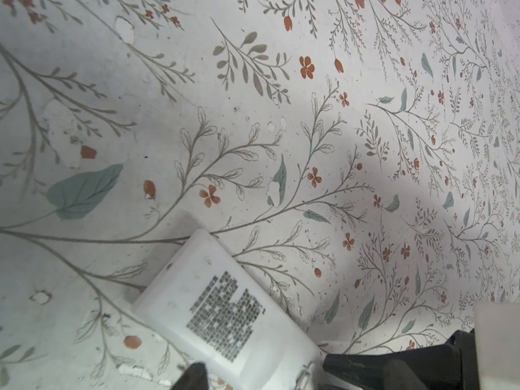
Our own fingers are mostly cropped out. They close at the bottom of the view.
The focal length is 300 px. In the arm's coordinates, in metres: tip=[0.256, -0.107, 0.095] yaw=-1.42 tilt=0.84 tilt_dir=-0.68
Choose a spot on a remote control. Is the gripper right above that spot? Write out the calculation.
Remote control: at (222, 314)
Where the gripper would land: (201, 323)
Error right in the picture ≈ 0.011 m
Error up in the picture ≈ 0.002 m
Picture right, in the arm's axes = (cos(yaw), sin(yaw)) = (cos(-1.42), sin(-1.42)) = (0.150, -0.989)
Picture up, in the arm's axes = (-sin(yaw), cos(yaw)) = (0.989, 0.150)
Move = error right * picture right + error up * picture up = 0.011 * (0.150, -0.989) + 0.002 * (0.989, 0.150) = (0.004, -0.011) m
New position = tip + move = (0.256, -0.107) + (0.004, -0.011) = (0.260, -0.118) m
Distance to move = sqrt(0.004^2 + (-0.011)^2) = 0.012 m
Lined up (within 0.02 m)? 0.012 < 0.02, so yes
